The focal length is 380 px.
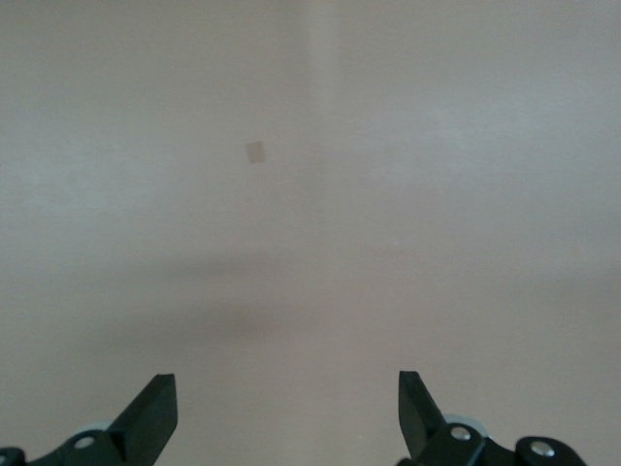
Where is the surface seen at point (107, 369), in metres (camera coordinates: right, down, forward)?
(-0.329, 0.211, 0.595)

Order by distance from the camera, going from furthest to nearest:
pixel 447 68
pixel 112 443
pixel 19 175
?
1. pixel 19 175
2. pixel 447 68
3. pixel 112 443

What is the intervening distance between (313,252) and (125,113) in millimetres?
343

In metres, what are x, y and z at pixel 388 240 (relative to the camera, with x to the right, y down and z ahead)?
(0.111, 0.005, 0.557)

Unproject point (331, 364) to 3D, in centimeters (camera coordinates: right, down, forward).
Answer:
(2.8, 19.8, 58.3)

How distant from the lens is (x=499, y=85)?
0.526 metres

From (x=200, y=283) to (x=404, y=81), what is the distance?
42.1 centimetres

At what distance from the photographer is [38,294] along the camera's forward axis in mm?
583

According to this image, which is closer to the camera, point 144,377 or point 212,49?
point 212,49

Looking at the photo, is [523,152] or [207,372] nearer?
[523,152]

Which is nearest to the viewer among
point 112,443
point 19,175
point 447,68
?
point 112,443

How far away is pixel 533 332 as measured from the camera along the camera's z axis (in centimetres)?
56.8

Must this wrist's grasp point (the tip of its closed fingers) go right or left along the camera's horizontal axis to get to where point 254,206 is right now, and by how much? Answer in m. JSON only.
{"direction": "left", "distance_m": 0.077}

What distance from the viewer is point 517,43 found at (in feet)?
1.699

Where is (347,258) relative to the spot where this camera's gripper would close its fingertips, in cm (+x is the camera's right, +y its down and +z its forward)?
(6.1, -3.0, 39.8)

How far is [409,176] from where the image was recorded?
54.5cm

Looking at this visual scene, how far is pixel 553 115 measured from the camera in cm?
52.8

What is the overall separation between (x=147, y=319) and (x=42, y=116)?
33.8 centimetres

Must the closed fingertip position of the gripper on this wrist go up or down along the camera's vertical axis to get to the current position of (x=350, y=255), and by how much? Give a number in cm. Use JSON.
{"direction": "up", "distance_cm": 3.5}

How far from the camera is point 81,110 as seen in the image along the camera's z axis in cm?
54.6

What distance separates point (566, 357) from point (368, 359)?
30.3 cm

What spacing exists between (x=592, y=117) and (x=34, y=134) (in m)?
0.809

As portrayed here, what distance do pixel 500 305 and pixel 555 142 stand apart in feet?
0.817

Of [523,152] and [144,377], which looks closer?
[523,152]

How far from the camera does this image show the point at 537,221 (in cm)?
54.7

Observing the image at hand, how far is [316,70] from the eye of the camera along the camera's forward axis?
1.739 ft

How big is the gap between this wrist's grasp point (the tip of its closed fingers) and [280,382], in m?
0.457
